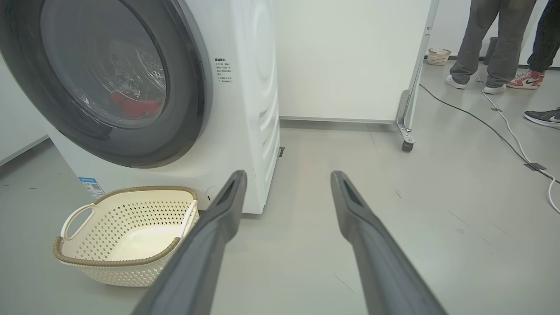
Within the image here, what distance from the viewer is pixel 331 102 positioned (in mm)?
1007

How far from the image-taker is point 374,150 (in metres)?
0.957

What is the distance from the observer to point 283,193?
0.758 m

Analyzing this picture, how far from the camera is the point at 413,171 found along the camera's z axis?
82.0 centimetres

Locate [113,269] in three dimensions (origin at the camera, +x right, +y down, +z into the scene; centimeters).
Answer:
(-35.0, 20.4, 43.9)

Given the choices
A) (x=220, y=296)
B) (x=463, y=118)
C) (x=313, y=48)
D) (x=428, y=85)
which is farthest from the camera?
(x=428, y=85)

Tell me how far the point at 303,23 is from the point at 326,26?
0.301 feet

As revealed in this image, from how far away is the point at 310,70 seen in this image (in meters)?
0.937

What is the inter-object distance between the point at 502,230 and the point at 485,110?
3.521 feet

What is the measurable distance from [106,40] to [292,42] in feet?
2.141

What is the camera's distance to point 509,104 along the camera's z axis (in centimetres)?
130.1

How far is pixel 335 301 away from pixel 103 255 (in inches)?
23.28

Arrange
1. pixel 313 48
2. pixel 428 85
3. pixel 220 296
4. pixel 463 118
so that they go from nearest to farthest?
pixel 220 296 → pixel 313 48 → pixel 463 118 → pixel 428 85

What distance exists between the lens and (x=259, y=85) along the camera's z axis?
54.3 centimetres

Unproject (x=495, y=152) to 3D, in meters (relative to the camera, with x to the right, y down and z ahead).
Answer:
(0.931, -0.086, 0.884)

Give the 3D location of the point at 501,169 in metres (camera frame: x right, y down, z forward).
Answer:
(0.858, -0.013, 0.792)

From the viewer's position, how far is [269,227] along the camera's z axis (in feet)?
2.096

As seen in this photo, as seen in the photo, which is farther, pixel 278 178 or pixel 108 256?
pixel 278 178

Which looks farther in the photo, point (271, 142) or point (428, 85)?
point (428, 85)

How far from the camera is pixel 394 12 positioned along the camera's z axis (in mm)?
772

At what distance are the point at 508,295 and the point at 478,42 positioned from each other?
1685 millimetres

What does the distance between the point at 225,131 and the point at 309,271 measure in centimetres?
39.2

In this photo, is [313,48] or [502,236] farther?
[313,48]
